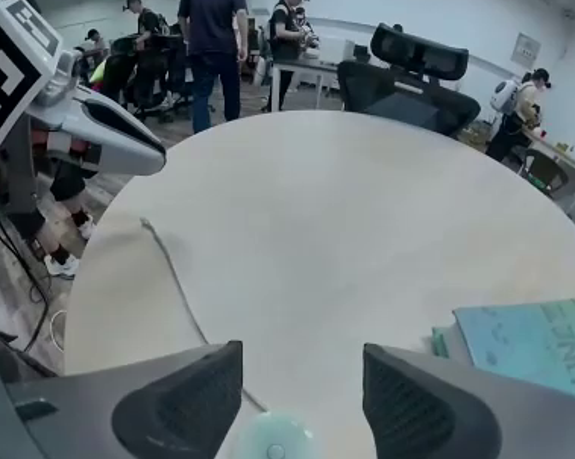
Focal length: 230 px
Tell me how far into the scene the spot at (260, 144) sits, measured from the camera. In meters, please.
About 0.434 m
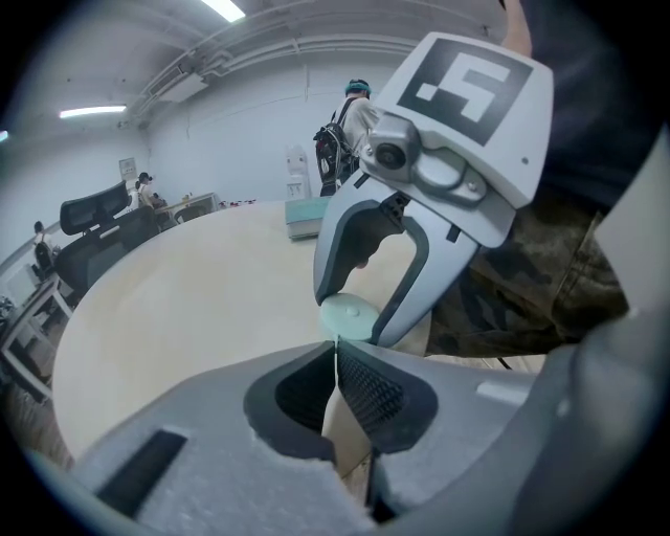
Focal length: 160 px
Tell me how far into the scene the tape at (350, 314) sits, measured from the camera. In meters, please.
About 0.129 m
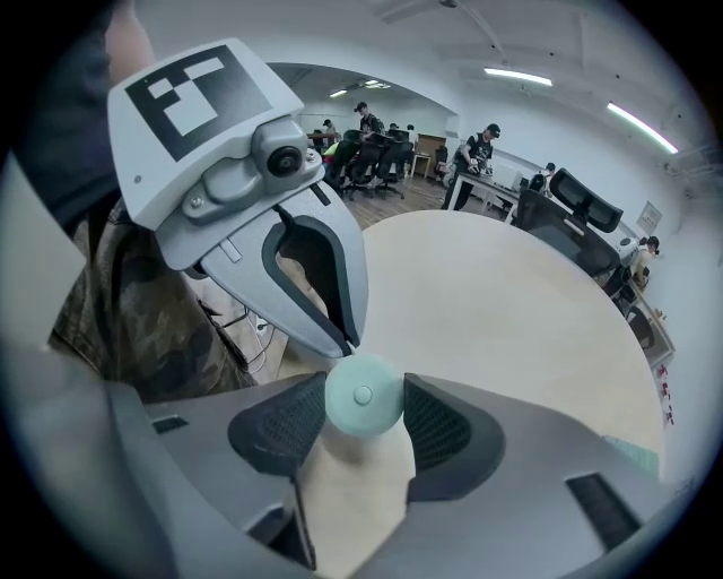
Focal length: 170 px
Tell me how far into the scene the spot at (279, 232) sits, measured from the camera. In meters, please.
About 0.103 m
